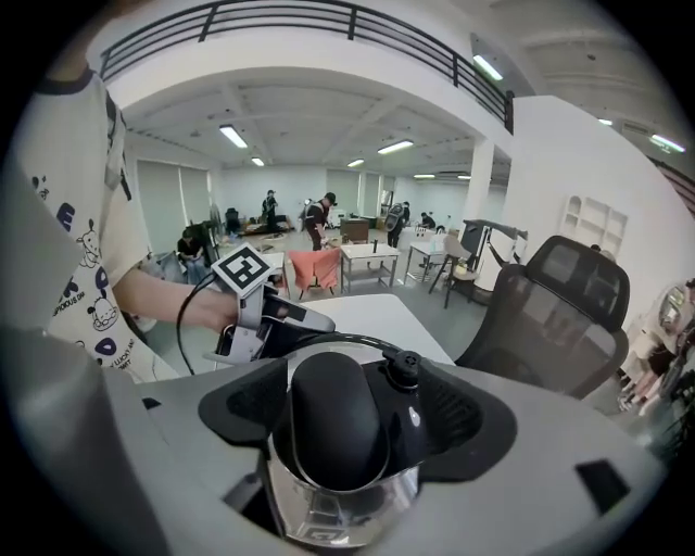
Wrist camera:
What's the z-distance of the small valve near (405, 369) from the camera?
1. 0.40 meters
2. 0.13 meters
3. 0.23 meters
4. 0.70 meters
2
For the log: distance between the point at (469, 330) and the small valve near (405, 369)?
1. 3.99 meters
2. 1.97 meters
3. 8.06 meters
2
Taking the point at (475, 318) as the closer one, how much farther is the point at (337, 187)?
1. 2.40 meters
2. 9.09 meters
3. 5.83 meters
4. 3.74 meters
4
